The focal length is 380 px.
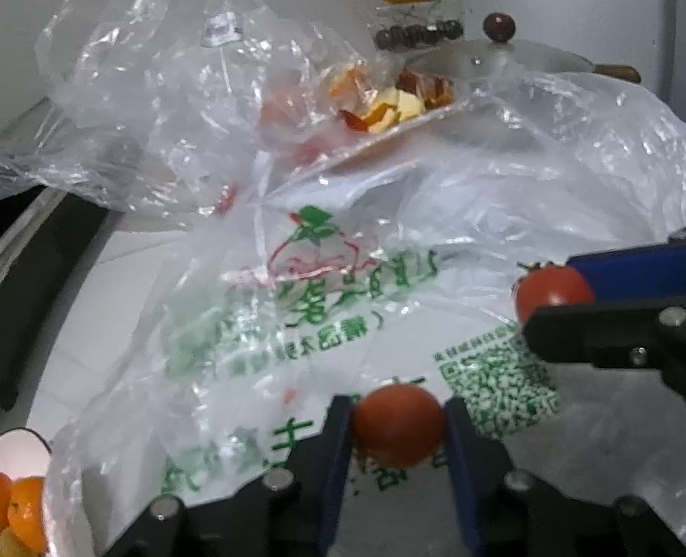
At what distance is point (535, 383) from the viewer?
13.5cm

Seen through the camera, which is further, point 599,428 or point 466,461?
point 599,428

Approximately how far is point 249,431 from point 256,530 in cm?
10.1

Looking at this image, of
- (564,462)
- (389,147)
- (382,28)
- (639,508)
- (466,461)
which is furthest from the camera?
(382,28)

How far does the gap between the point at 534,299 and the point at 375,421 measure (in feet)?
0.206

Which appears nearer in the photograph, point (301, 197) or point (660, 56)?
point (301, 197)

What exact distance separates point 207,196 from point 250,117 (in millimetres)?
66

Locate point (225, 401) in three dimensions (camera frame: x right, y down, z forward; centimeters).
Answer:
(-5.7, 5.7, 16.9)

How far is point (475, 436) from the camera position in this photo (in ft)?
0.297

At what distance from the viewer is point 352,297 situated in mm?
194

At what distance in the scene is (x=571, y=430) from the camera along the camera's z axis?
11.5cm

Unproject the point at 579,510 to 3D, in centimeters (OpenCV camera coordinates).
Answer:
(4.8, 4.8, 5.7)

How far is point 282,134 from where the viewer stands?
26.9cm

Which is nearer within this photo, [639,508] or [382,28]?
[639,508]

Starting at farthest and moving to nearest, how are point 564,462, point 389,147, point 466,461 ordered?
point 389,147 → point 564,462 → point 466,461

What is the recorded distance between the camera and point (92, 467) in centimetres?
15.3

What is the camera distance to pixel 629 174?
0.127 m

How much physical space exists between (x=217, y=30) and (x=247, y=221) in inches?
6.94

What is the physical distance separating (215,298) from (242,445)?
0.252ft

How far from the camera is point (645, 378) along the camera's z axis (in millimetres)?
117

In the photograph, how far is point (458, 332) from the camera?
164 mm

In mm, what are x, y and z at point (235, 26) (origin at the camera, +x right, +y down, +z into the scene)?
(-90, -197, 242)

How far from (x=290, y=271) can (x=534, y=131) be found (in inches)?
5.28
